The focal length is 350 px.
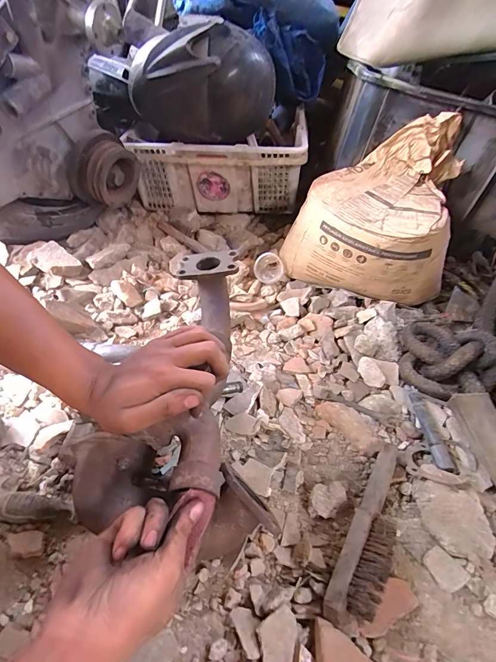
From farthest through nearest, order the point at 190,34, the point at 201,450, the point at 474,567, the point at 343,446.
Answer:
the point at 190,34 → the point at 343,446 → the point at 474,567 → the point at 201,450

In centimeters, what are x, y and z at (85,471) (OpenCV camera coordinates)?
(-16.8, 14.5, 36.1)

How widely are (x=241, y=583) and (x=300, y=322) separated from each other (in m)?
0.469

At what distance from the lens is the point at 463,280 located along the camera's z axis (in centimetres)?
87.2

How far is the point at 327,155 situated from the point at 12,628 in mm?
1282

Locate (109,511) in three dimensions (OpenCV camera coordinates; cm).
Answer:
(-13.8, 18.0, 35.0)

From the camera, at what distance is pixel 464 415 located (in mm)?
538

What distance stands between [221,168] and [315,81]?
1.133 ft

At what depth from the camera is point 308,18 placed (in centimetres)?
75.7

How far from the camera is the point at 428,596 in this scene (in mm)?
378

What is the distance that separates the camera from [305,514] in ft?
1.480

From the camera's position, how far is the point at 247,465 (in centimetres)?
48.9

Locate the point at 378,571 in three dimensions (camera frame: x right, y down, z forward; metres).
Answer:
(0.135, 0.250, 0.364)

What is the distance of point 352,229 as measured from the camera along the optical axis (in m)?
0.661

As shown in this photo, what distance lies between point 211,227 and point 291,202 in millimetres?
234

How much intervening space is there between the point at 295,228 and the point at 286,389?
0.375 meters

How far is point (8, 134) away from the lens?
0.601 metres

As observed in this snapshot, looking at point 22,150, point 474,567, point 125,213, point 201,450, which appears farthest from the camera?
point 125,213

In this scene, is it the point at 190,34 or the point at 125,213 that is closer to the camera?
the point at 190,34

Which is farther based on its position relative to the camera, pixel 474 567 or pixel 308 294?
pixel 308 294

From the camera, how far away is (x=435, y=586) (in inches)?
15.24

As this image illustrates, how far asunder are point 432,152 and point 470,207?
0.193 m

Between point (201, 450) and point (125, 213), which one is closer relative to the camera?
point (201, 450)
